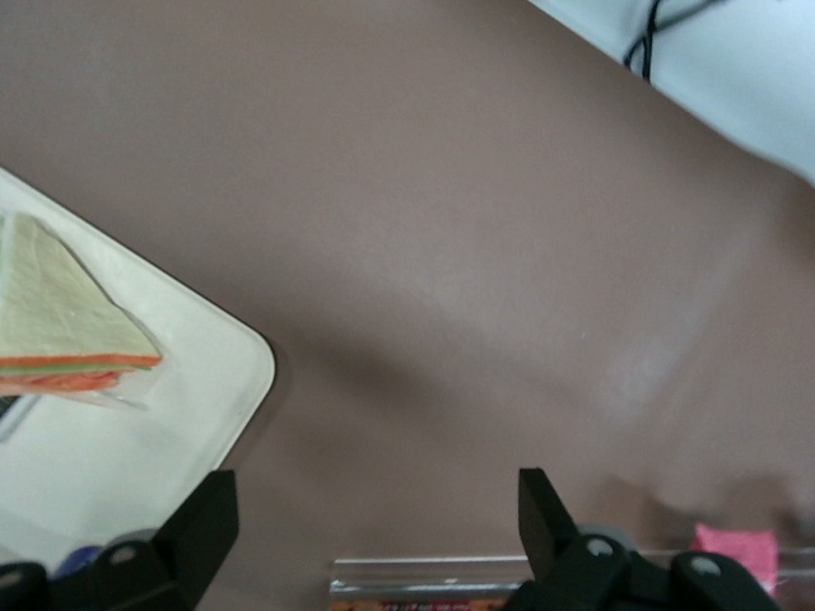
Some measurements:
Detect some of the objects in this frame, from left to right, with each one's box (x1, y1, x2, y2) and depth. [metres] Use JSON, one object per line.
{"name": "white tray", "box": [0, 169, 275, 568], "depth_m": 0.380}
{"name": "clear plastic package", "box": [330, 547, 815, 611], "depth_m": 0.390}
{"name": "white tray", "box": [531, 0, 815, 185], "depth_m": 0.397}
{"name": "pink object", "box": [690, 523, 778, 594], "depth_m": 0.346}

